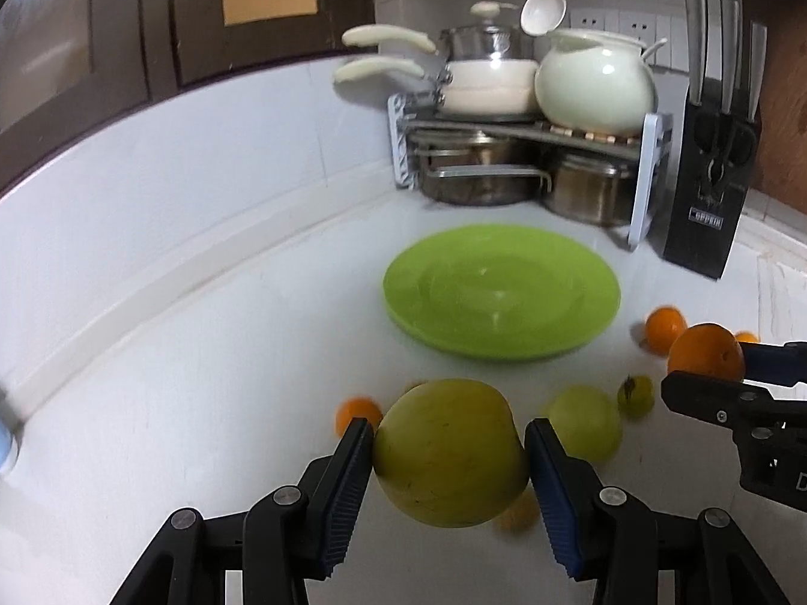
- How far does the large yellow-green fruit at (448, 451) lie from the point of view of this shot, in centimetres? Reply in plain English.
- Measured from the camera, the large yellow-green fruit at (448, 451) is 9.4 centimetres away.
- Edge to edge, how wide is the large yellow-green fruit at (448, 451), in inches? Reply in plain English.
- The real width of the large yellow-green fruit at (448, 451) is roughly 1.7 inches.
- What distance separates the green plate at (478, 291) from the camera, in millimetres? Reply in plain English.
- The green plate at (478, 291) has a depth from the camera of 346 millimetres.
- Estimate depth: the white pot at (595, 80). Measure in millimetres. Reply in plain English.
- The z-distance from the camera to the white pot at (595, 80) is 308 millimetres.
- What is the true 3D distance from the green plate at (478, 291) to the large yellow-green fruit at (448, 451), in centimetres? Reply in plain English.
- The green plate at (478, 291) and the large yellow-green fruit at (448, 451) are 26.2 centimetres apart.
